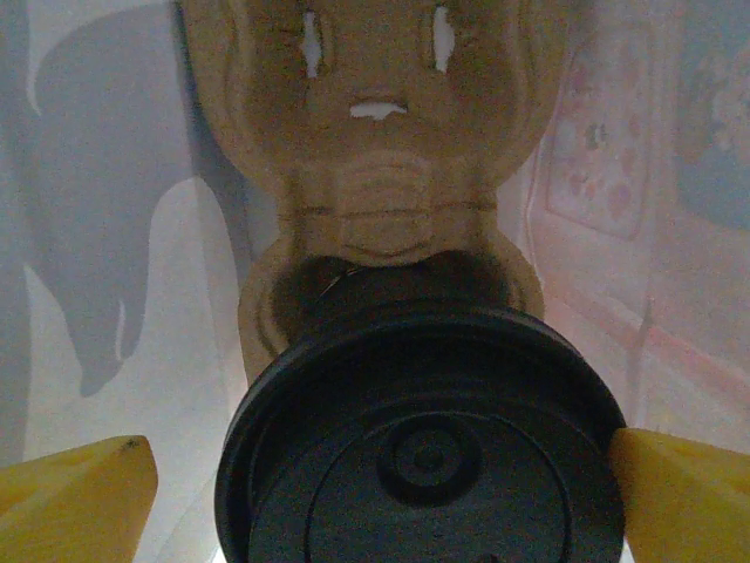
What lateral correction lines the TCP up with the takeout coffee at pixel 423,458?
Right 0.008 meters.
